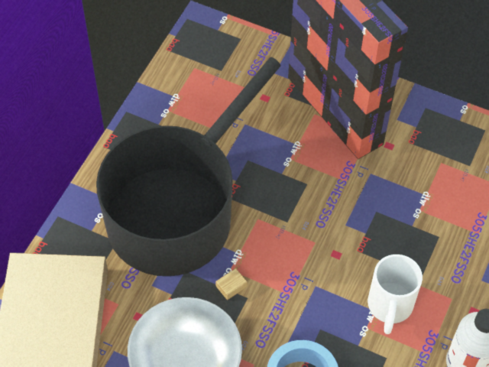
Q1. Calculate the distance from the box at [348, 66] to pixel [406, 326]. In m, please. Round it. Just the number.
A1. 0.4

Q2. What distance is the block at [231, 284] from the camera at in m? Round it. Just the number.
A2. 1.6

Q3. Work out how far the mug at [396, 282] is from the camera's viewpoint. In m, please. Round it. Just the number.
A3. 1.6

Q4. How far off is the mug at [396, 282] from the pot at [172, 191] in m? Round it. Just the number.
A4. 0.4

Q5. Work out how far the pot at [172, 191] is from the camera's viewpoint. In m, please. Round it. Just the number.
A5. 1.7

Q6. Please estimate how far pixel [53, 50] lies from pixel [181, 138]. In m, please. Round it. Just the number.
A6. 0.5

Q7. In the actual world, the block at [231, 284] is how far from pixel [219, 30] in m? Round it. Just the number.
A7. 0.5

